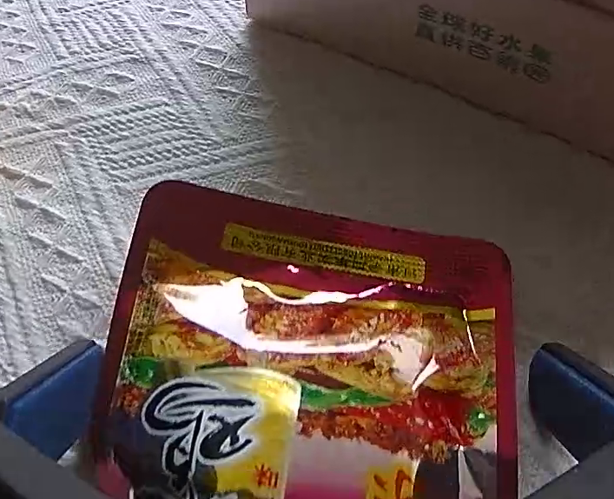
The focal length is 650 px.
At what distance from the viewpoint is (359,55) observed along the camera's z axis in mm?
225

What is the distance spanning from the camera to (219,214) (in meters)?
0.14

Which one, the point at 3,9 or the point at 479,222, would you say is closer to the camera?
the point at 479,222

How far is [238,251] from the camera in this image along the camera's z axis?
0.453 feet

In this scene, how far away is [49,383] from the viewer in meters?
0.11

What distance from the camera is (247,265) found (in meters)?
0.14

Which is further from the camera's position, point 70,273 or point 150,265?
point 70,273

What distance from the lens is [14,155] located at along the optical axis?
19.9 centimetres

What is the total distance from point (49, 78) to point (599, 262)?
0.20 metres

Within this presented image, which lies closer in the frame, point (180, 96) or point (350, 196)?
point (350, 196)

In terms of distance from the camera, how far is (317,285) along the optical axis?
0.444ft

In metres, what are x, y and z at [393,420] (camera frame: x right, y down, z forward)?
(0.016, 0.032, 0.118)

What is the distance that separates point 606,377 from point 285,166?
11.8 cm

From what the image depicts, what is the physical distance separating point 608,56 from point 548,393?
4.19 inches

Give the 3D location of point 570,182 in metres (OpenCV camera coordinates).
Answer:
(0.081, -0.020, 0.188)

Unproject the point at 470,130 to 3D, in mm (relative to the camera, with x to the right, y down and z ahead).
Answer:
(53, -38, 203)

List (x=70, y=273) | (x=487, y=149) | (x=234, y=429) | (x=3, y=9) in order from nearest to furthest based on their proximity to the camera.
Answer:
(x=234, y=429) → (x=70, y=273) → (x=487, y=149) → (x=3, y=9)

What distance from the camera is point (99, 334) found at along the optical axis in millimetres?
157

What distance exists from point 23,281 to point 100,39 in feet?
0.38

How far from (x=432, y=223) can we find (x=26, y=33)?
0.19 meters

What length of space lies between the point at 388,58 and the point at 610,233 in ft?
0.32

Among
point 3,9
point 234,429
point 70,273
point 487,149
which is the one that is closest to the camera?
point 234,429

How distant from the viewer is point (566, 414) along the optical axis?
10.9 centimetres
